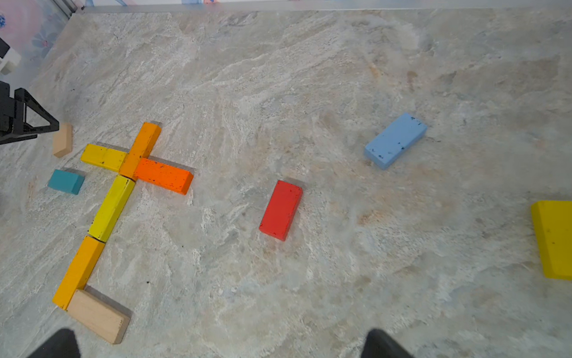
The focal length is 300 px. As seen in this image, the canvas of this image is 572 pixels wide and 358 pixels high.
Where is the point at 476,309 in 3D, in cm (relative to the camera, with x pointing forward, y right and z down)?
(31.3, 16.2, 10.7)

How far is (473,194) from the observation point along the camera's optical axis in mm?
351

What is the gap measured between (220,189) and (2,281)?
37.0cm

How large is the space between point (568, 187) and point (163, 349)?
430mm

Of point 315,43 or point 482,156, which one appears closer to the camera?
point 482,156

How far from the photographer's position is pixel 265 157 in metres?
0.401

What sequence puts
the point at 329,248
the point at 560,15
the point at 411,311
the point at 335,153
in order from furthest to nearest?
the point at 560,15, the point at 335,153, the point at 329,248, the point at 411,311

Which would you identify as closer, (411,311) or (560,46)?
(411,311)

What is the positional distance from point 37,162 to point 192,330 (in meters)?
0.416

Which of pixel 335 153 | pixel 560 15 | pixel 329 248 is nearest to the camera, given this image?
pixel 329 248

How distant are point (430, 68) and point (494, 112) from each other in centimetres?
8.3

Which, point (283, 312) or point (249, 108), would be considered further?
point (249, 108)

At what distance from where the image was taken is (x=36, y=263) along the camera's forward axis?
0.391 metres

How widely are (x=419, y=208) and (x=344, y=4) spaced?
0.309 m

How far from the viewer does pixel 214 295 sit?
0.341m

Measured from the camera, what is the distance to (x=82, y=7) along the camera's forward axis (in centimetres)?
66.0

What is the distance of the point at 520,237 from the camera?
331 mm

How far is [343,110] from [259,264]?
209 mm

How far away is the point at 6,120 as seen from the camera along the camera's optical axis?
335 mm

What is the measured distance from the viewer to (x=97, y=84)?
51.9cm

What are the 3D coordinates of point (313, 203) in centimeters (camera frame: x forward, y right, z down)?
(36.9, 2.7, 2.6)

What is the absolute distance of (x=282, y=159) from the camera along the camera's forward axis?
0.396 m

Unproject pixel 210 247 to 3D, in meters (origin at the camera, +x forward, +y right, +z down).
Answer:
(0.364, -0.095, 0.078)
